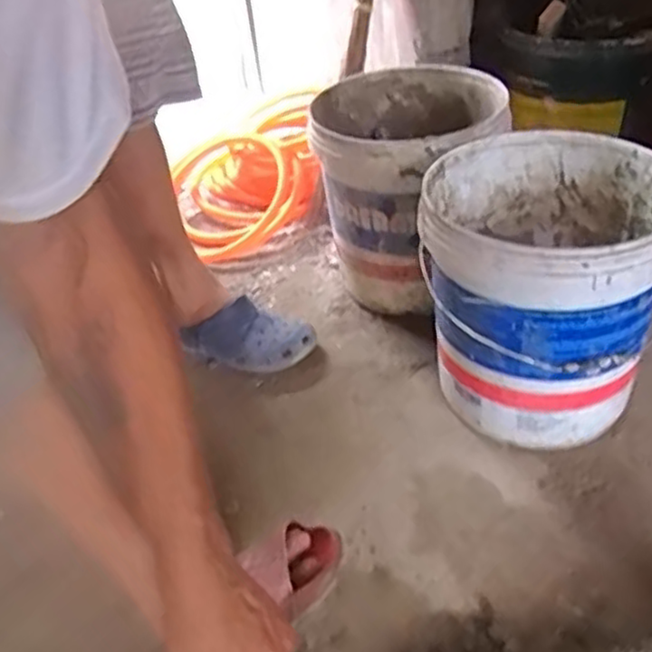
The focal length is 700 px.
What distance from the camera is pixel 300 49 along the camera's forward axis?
1.81 metres

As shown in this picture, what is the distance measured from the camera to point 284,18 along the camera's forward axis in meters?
1.84

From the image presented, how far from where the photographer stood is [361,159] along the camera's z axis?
1001 millimetres

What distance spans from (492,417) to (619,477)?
0.568 feet

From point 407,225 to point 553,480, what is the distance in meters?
0.42

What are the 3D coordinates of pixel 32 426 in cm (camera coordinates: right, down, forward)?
(-39.4, 13.4, 95.1)

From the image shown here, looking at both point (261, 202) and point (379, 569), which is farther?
point (261, 202)

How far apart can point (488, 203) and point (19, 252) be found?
2.521ft

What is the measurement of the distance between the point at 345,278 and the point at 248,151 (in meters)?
0.50

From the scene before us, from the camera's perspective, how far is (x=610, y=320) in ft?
2.60

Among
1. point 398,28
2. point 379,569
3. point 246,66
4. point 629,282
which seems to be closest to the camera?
point 629,282

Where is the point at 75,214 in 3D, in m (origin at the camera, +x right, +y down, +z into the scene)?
(-0.122, -0.055, 0.345)

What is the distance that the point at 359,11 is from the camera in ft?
4.31

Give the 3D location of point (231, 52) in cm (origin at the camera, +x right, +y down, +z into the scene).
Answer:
(-28.6, -83.0, 213.3)

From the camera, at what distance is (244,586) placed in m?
0.45

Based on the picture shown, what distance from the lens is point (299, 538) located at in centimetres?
69.5

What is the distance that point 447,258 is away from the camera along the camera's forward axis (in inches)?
32.25

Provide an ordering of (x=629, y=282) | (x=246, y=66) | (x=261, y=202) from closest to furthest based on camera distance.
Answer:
(x=629, y=282), (x=261, y=202), (x=246, y=66)

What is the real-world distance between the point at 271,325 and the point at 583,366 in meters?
0.49

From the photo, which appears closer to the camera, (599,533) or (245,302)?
(599,533)

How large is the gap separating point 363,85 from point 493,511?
29.29 inches

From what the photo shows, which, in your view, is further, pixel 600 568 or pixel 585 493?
pixel 585 493

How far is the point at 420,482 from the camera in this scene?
0.91 m
